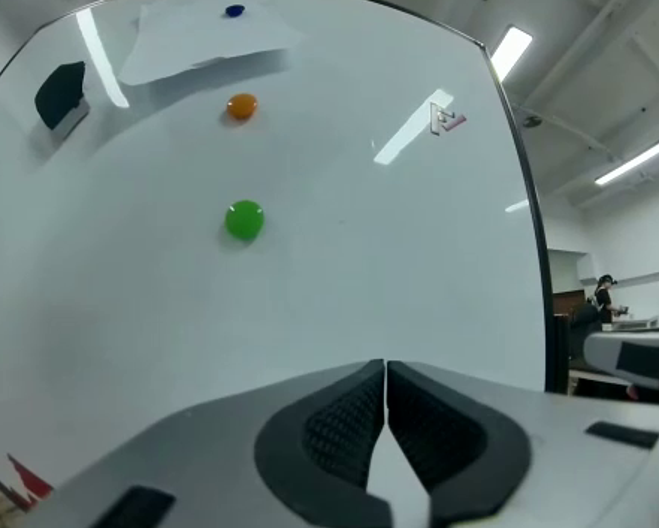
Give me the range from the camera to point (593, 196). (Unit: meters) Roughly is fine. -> 2.55 m.
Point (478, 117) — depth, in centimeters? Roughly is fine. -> Close to 24 cm.
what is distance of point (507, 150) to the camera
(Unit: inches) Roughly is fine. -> I'd estimate 9 in.
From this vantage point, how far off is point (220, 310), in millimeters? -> Close to 170 mm.
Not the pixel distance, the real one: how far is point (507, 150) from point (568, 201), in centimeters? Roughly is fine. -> ~567 cm
